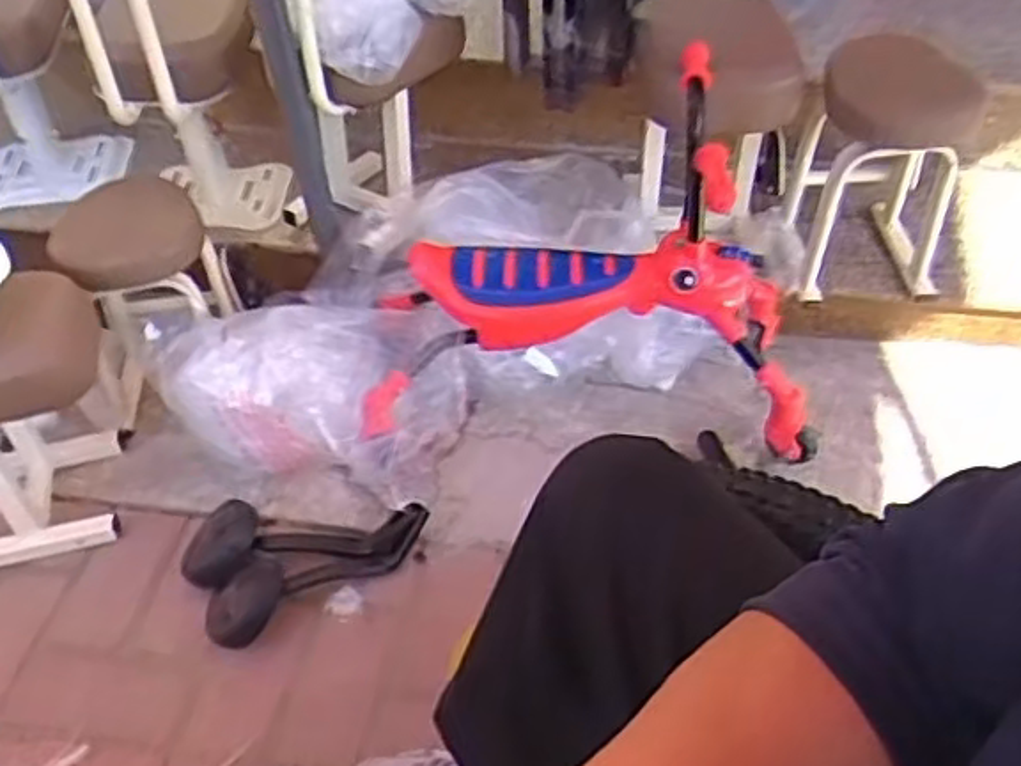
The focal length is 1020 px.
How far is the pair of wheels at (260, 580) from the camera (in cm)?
120.8
